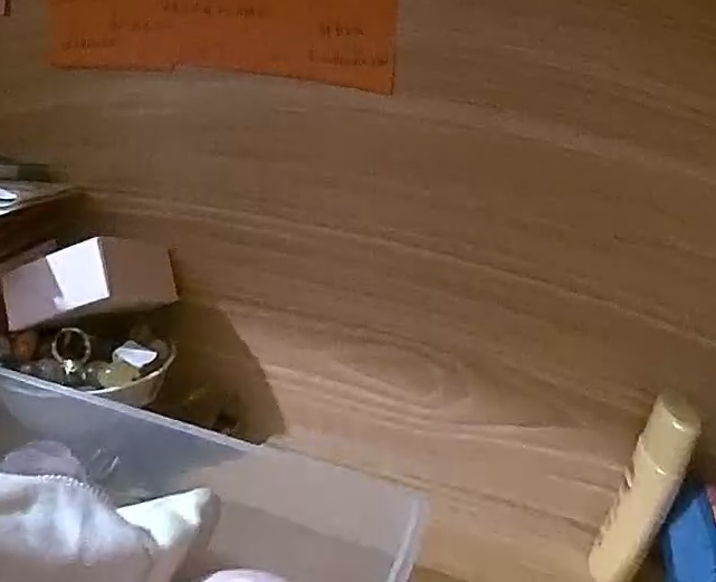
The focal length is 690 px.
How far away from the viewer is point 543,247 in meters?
0.347

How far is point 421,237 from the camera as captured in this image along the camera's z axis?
363 mm

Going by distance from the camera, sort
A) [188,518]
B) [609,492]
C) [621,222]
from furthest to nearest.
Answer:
[609,492] → [621,222] → [188,518]

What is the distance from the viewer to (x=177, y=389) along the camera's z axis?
40.7 cm

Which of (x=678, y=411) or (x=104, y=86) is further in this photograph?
(x=104, y=86)

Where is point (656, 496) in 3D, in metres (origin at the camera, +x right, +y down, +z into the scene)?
(0.149, 0.087, 0.303)

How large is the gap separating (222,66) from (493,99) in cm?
14.1

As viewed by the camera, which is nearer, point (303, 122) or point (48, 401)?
point (48, 401)

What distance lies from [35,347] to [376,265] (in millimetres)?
189

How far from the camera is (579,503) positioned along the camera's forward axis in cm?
37.4

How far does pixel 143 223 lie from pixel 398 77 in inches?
6.80

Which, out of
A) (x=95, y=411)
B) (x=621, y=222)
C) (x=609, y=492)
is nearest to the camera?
(x=95, y=411)

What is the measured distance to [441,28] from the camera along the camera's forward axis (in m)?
0.329

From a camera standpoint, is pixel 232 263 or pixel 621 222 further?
pixel 232 263

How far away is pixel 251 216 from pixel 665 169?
0.730 ft

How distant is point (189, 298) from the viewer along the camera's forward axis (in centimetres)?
40.3

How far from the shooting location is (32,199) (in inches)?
13.88

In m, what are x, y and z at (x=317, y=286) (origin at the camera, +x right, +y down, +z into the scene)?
(-0.022, -0.002, 0.384)

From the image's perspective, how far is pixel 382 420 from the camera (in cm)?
39.4

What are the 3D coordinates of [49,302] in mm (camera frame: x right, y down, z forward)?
(-160, 2, 338)

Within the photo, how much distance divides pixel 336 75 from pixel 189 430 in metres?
0.197

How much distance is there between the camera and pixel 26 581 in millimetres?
153

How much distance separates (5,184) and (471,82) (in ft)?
0.821
